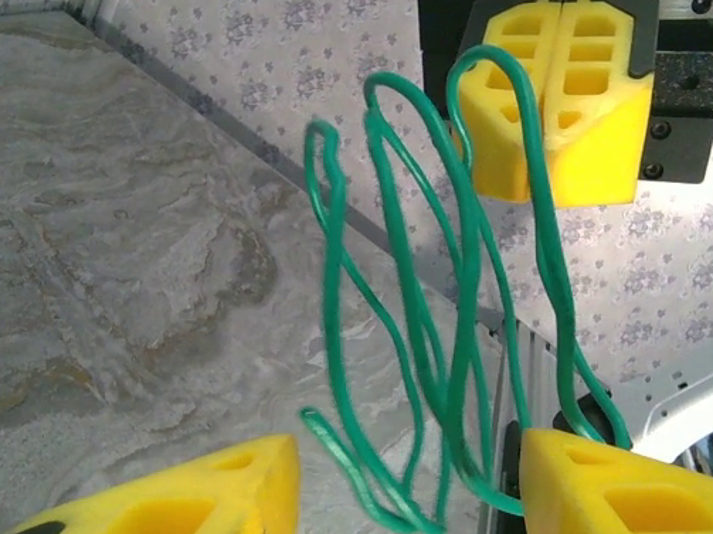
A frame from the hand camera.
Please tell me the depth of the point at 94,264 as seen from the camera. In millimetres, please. 480 mm
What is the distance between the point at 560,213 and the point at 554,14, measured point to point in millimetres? 620 mm
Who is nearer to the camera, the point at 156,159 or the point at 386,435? the point at 386,435
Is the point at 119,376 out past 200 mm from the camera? yes
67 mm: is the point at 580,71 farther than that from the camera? yes
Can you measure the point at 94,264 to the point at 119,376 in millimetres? 109 mm
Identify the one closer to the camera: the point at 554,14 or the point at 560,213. the point at 554,14
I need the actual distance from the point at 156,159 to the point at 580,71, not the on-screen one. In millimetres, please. 559 mm
